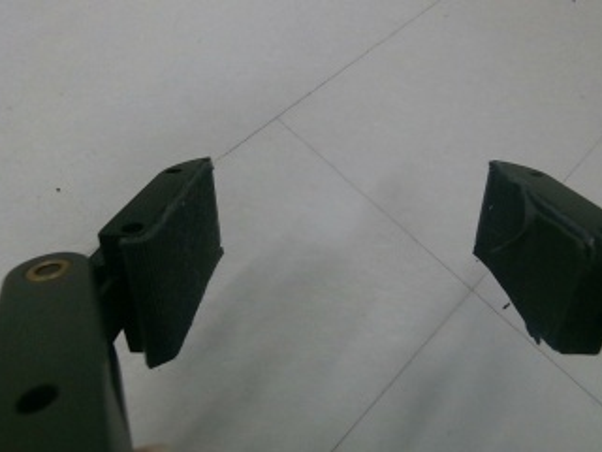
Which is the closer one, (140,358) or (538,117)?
(140,358)

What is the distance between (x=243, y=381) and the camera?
117mm

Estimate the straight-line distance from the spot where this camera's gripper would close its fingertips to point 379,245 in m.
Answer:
0.033

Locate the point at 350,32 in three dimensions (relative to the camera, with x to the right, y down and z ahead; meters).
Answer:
(0.022, -0.084, 0.176)

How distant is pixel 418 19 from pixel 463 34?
2.1 cm

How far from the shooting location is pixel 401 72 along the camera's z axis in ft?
0.545

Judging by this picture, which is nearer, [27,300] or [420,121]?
[27,300]

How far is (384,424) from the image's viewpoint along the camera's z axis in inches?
4.41

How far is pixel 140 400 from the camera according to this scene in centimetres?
11.5

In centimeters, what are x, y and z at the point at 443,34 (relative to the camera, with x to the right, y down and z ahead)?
(6.2, -8.4, 17.5)

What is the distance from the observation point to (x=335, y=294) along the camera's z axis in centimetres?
12.7

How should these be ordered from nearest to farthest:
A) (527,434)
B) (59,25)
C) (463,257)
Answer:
(527,434) → (463,257) → (59,25)

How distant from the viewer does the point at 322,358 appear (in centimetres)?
11.9

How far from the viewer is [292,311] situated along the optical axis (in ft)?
0.411

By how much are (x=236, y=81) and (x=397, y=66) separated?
2.62 inches

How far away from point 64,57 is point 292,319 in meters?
0.140

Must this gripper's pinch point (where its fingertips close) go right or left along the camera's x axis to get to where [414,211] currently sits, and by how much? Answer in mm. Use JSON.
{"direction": "right", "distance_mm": 29}

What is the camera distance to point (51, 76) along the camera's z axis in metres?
0.164

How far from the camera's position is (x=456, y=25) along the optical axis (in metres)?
0.177

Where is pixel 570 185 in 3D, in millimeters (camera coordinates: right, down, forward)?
(97, -15, 142)

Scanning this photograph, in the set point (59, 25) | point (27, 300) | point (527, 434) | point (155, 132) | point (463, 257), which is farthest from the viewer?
point (59, 25)

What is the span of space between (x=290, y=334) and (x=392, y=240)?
0.045m

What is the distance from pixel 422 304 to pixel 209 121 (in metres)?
0.101

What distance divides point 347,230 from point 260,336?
1.73 inches

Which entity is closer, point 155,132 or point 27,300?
point 27,300

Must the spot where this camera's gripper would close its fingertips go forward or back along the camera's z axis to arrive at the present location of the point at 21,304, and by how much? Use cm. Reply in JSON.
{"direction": "back", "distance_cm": 4.0}

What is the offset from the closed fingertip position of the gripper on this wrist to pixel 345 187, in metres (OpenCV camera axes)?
(0.005, -0.009, 0.036)
